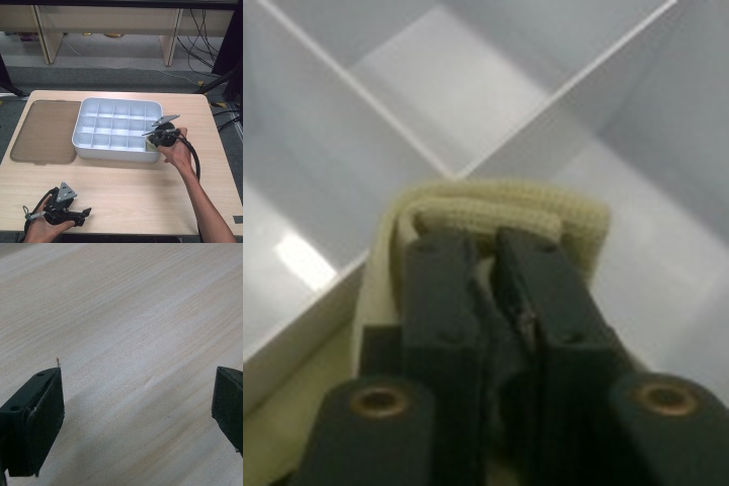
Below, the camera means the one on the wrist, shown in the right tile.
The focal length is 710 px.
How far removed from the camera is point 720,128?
18.0cm

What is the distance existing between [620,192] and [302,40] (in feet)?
0.328

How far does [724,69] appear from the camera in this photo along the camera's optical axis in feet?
0.555

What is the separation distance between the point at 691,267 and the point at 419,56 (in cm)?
9.5

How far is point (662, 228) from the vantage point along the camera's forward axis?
0.640 feet

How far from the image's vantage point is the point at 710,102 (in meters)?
0.177

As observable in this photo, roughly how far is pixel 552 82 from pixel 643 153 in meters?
0.033

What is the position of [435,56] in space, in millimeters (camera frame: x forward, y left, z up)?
(204, 15, 54)

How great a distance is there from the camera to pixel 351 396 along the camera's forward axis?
69 mm

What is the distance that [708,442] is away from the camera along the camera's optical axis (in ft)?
0.210

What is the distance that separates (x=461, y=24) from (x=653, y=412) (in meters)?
0.165

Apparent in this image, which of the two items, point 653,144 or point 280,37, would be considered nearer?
point 280,37

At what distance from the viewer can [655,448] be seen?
0.204 ft

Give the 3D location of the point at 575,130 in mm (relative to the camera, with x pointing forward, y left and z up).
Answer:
(173, -21, 27)

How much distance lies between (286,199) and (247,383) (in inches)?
2.72

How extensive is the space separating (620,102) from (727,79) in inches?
1.12

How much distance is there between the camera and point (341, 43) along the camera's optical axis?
18.4 cm

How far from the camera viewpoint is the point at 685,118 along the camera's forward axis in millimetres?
186

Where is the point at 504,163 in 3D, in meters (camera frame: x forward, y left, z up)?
(0.144, -0.003, 0.016)
